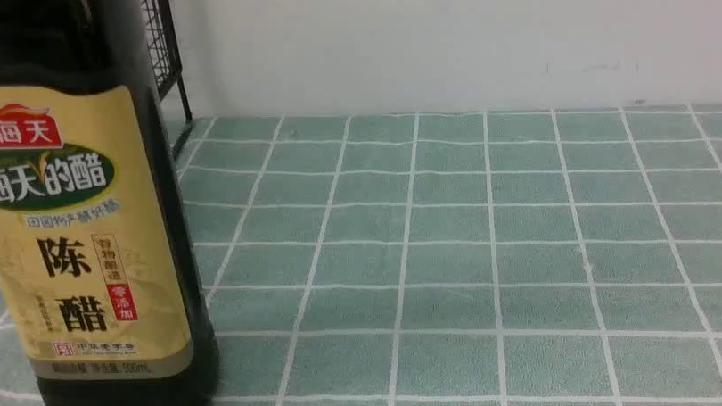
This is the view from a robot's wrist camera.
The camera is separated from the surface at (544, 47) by 55.8 centimeters.
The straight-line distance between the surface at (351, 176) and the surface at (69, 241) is 26.0 centimeters.
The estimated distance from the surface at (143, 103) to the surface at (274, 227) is 21.2 centimeters.
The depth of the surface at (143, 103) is 26.5 centimeters.
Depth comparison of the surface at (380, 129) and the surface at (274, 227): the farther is the surface at (380, 129).
